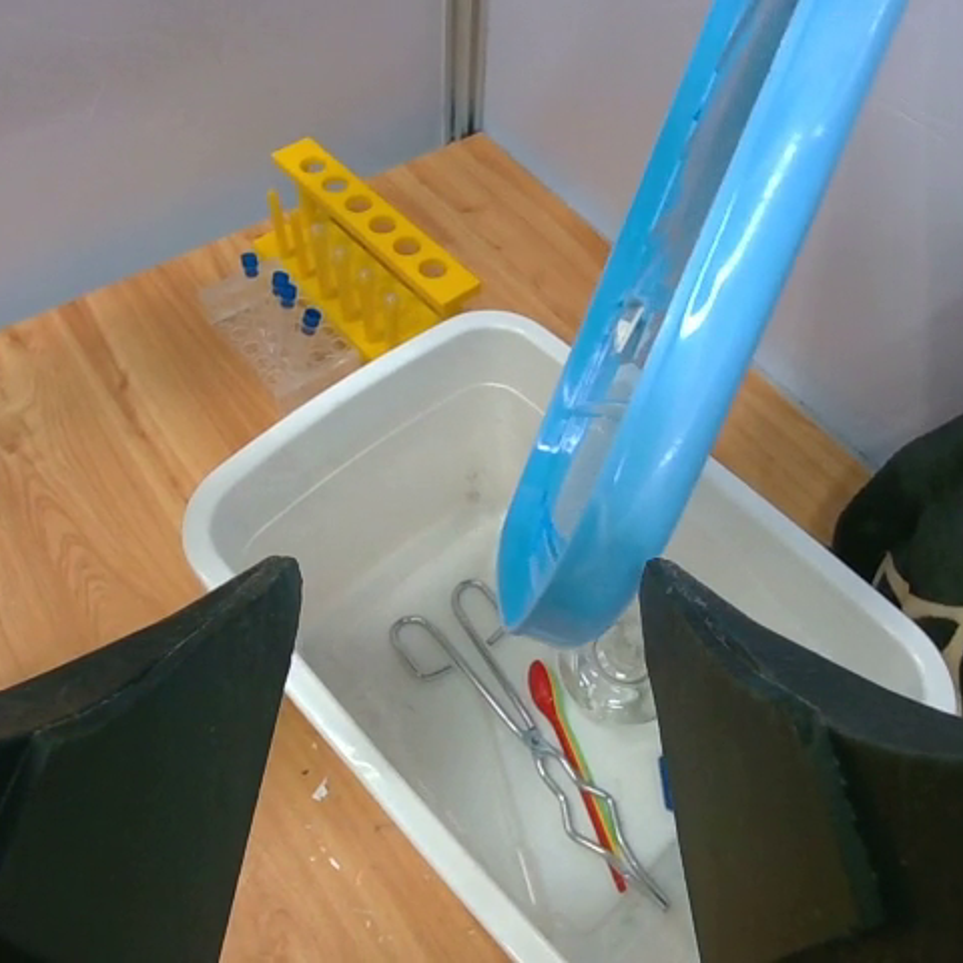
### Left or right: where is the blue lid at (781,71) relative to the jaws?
right

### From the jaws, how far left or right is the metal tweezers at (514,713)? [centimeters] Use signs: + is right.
1.5

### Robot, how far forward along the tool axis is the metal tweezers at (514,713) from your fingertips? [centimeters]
13.0

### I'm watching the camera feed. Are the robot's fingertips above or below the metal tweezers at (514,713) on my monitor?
above

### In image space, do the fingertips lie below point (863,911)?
no

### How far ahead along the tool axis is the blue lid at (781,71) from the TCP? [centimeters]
6.6

